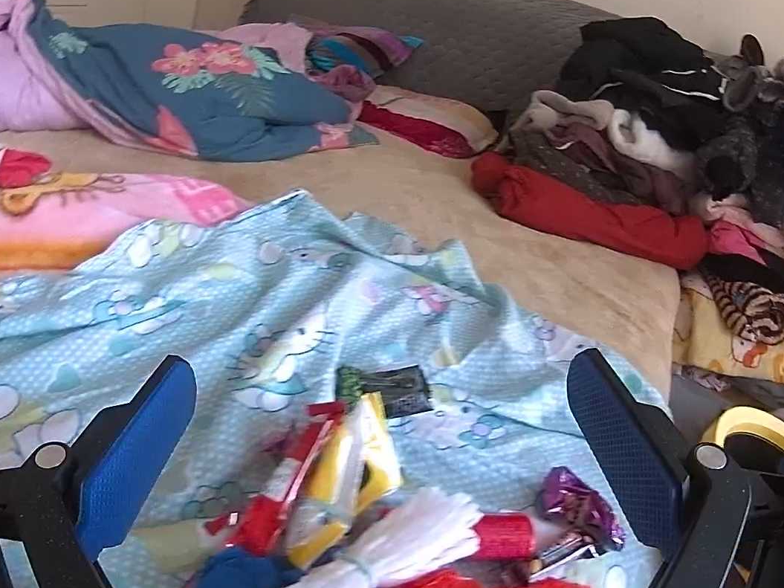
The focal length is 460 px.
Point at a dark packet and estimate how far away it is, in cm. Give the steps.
Pixel: (402, 388)
Edges: (334, 393), (430, 391)
Apparent size = sqrt((430 - 334)^2 + (393 - 391)^2) = 96 px
Physical size ≈ 7.3 cm
Distance from the camera = focal length * physical size / apparent size = 460 * 7.3 / 96 = 35.0 cm
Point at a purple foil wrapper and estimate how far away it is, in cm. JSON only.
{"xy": [581, 503], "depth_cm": 25.5}
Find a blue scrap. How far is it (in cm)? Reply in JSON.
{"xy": [235, 581], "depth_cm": 16.7}
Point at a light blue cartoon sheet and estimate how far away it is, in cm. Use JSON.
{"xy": [4, 328], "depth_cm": 26.3}
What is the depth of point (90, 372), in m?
0.28
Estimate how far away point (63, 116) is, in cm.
75.8
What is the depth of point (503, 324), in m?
0.44
